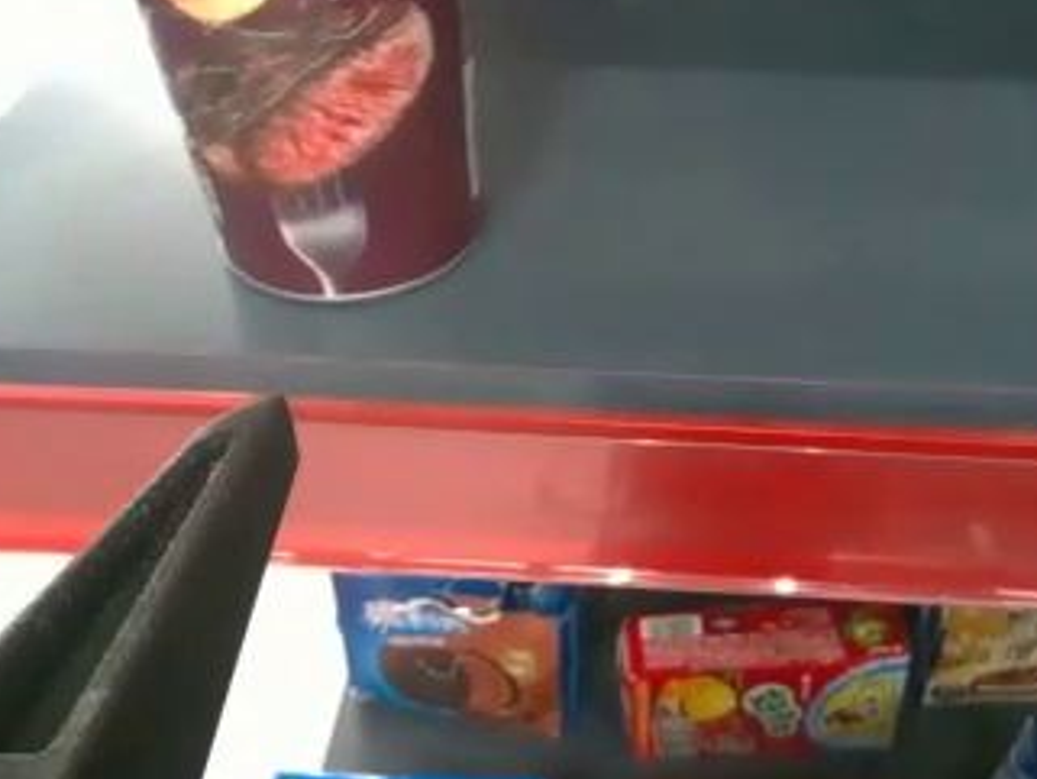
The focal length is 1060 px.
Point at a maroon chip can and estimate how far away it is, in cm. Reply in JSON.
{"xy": [302, 1], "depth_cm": 18.7}
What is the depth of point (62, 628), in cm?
8.9
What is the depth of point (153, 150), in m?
0.273
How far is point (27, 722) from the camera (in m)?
0.083
